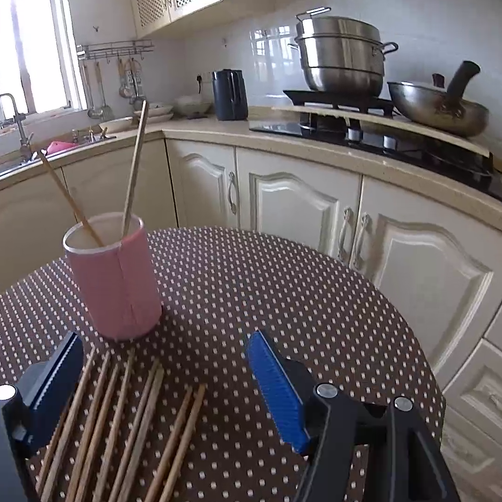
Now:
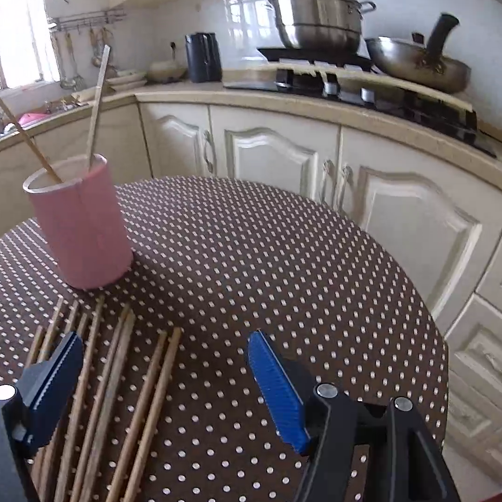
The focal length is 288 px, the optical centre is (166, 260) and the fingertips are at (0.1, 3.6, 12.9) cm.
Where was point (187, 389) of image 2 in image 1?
[208, 440]
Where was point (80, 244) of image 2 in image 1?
[115, 301]
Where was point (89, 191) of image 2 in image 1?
[126, 253]
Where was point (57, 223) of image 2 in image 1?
[93, 280]
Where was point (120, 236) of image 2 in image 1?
[152, 295]
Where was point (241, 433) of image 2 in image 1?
[253, 480]
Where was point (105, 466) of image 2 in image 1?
out of view
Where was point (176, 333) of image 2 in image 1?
[201, 390]
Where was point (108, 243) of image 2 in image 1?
[140, 299]
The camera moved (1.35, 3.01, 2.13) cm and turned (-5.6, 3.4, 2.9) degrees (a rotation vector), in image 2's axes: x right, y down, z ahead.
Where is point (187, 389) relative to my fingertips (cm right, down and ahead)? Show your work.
Match in image 1: (208, 440)
Lens distortion: too large to triangulate
Estimated depth ≈ 18.3 cm
Right of the camera ≈ 1.5 cm
Down from the camera ≈ 8.9 cm
Offset = (right, down, depth) − fingertips = (1.5, 8.9, 18.3) − (0.1, 3.6, 12.9) = (1.4, 5.3, 5.4) cm
Between the fingers? no
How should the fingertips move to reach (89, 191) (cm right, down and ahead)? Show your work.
Match in image 1: (126, 253)
Lens distortion: too large to triangulate
Estimated depth ≈ 22.5 cm
Right of the camera ≈ -6.2 cm
Down from the camera ≈ -5.6 cm
Offset = (right, down, depth) − fingertips = (-6.2, -5.6, 22.5) − (0.1, 3.6, 12.9) = (-6.3, -9.2, 9.6) cm
Between the fingers? no
